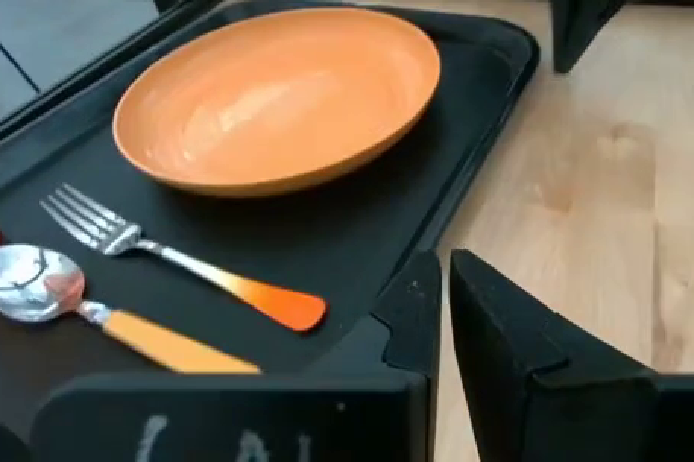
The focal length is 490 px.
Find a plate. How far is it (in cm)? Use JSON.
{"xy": [290, 94], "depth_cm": 43.9}
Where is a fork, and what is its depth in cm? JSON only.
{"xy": [97, 227], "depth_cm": 33.9}
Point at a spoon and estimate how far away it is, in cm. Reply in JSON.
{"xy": [28, 277], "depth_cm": 28.5}
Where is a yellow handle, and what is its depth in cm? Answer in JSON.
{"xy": [179, 353], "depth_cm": 24.8}
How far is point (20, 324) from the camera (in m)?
0.286
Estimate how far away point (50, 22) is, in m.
3.219
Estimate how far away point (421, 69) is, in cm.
40.7
